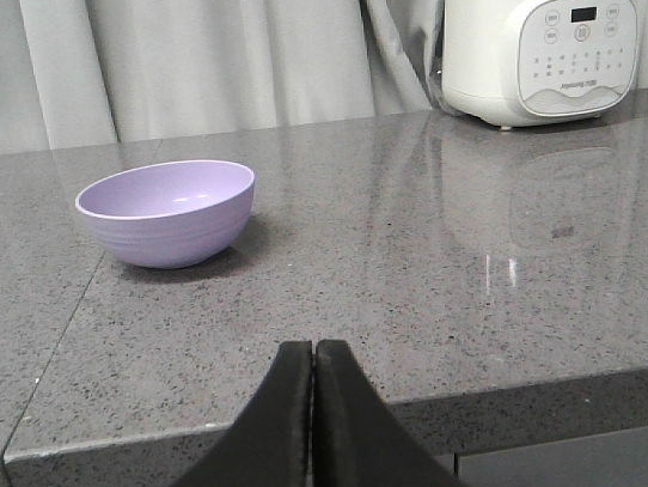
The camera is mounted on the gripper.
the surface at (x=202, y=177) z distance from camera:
51.0 centimetres
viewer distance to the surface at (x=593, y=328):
34.2 centimetres
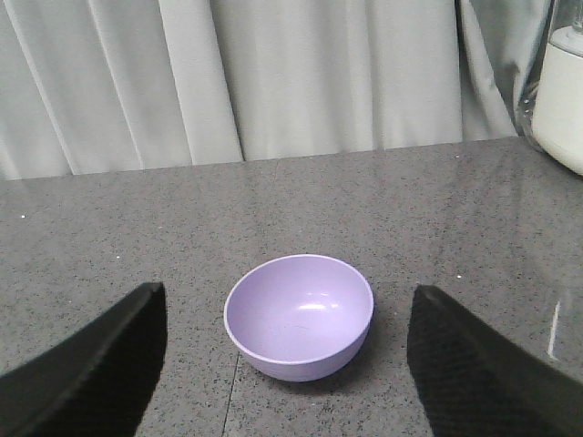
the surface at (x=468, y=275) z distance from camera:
49.4 centimetres
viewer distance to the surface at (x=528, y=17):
69.4 centimetres
